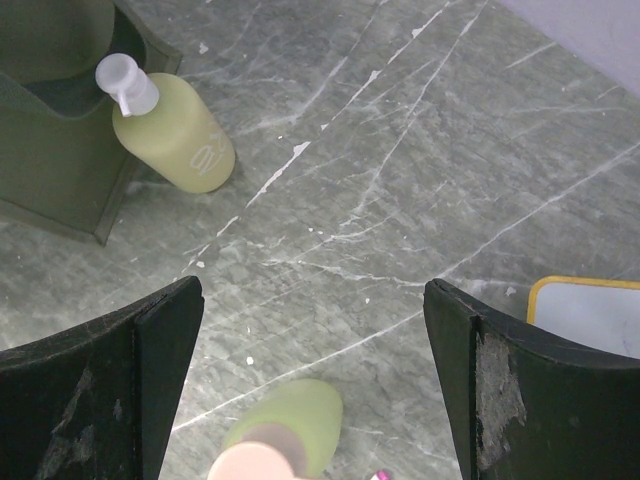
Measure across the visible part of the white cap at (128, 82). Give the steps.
True size ≈ 2.8 cm
Edge pixels: (112, 97), (142, 72)
Size in pixels = √((142 − 112)² + (97 − 72)²) = 39 px
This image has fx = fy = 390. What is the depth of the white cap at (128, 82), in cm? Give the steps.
Distance from the camera = focal length × true size / size in pixels = 390 × 2.8 / 39 = 28.0 cm
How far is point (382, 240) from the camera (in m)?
0.405
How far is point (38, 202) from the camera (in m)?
0.355
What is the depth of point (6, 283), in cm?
42.6
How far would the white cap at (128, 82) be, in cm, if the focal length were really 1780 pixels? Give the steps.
Distance from the camera = focal length × true size / size in pixels = 1780 × 2.8 / 39 = 127.8 cm
